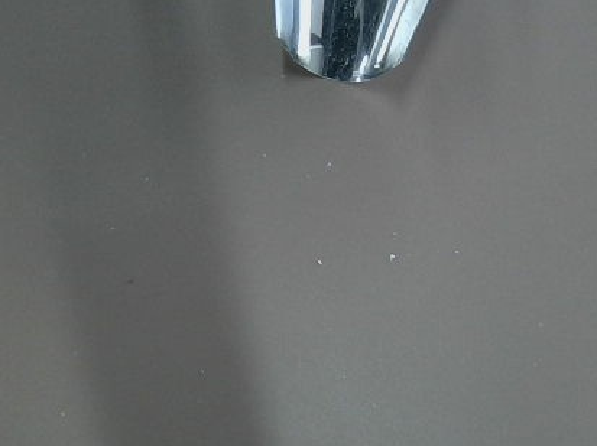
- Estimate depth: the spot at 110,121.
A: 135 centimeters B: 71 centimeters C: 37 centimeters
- C: 37 centimeters
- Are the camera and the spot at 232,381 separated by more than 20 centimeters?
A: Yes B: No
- A: Yes
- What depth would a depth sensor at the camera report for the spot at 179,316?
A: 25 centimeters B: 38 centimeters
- B: 38 centimeters
